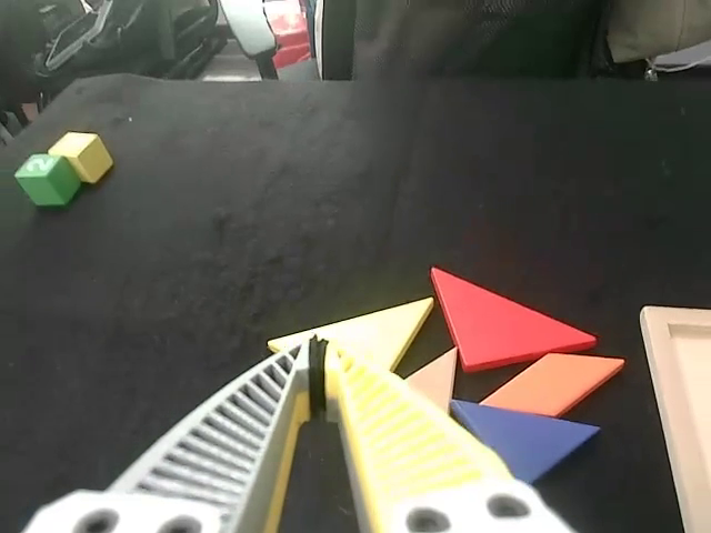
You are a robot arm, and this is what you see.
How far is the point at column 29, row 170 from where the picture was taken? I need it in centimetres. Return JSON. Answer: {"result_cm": 39}
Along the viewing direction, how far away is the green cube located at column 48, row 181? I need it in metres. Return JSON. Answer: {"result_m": 0.38}
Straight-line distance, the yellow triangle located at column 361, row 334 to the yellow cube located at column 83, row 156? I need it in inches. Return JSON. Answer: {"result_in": 11}
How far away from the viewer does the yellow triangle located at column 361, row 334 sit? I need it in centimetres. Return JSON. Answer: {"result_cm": 28}
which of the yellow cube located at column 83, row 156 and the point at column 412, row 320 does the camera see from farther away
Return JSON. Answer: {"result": "yellow cube located at column 83, row 156"}
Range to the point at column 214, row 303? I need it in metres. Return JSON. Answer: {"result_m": 0.32}
